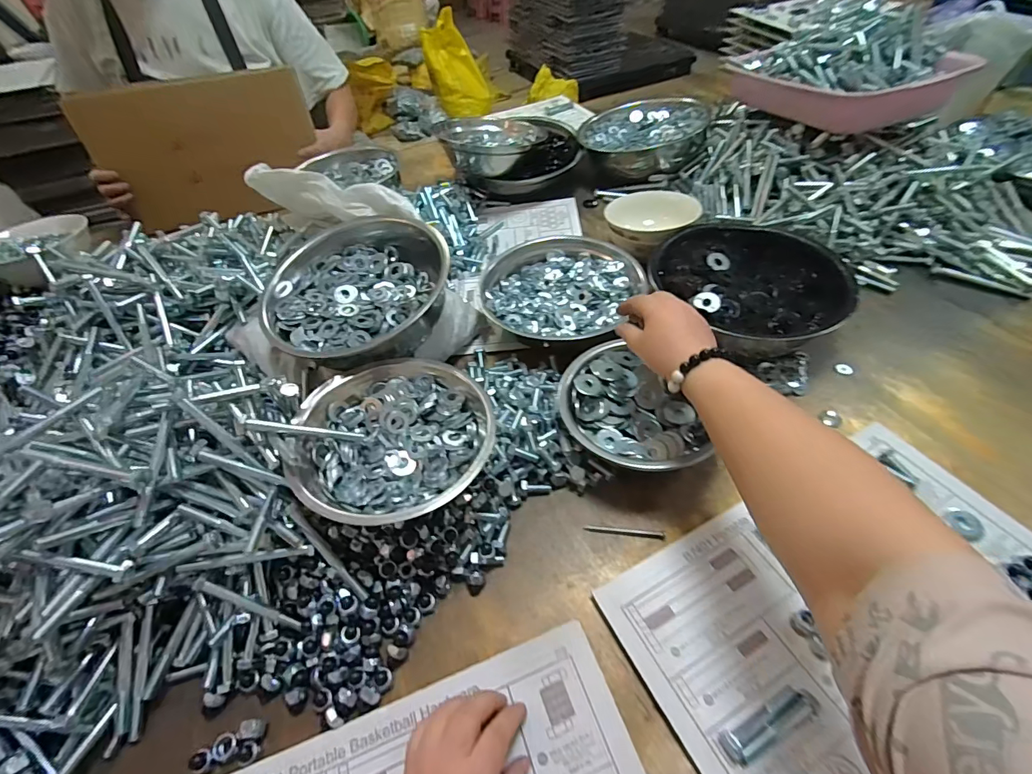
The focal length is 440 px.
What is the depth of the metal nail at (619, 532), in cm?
43.3
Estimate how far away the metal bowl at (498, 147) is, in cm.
83.4
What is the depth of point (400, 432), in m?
0.39
